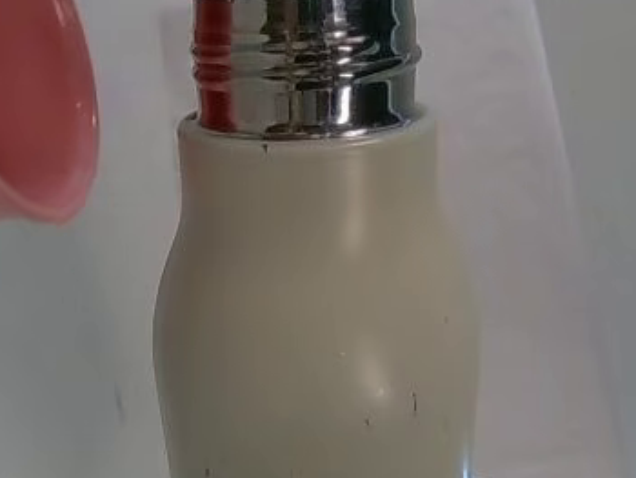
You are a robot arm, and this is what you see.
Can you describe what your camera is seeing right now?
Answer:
I see a cream-colored bottle with a shiny metal neck standing against a pale, whitish background. The paint has a few small dark chips or marks on it. Part of a smooth pink object also shows at the upper left.
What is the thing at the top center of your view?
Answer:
A shiny, threaded metal bottle neck
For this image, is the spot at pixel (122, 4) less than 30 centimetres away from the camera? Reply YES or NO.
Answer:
NO
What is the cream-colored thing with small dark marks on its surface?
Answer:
A bottle, probably a thermos
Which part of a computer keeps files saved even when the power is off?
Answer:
The storage drive
